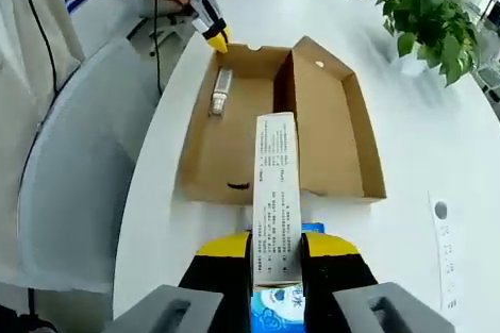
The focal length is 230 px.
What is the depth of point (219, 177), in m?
0.351
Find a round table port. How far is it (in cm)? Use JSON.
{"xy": [440, 211], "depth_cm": 35.6}
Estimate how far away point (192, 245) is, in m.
0.285
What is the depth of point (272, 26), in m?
0.651
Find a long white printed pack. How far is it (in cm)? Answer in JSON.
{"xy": [277, 193], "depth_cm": 12.6}
